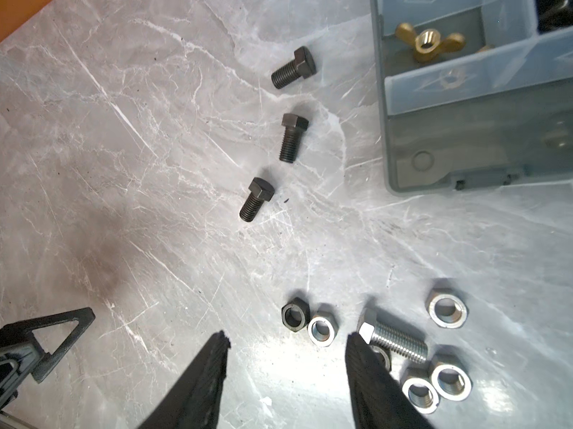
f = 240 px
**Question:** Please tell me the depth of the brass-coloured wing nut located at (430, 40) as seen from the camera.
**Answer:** Roughly 18.3 centimeters

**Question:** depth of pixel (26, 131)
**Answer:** Roughly 45.2 centimeters

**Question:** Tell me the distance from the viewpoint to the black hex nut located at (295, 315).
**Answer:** Roughly 23.0 centimeters

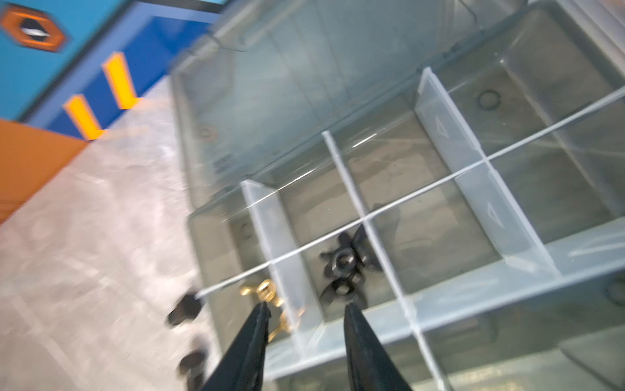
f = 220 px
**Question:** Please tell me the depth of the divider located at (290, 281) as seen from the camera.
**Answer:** Roughly 16.9 centimeters

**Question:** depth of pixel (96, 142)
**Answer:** Roughly 34.4 centimeters

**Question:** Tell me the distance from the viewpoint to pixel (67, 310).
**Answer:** Roughly 32.5 centimeters

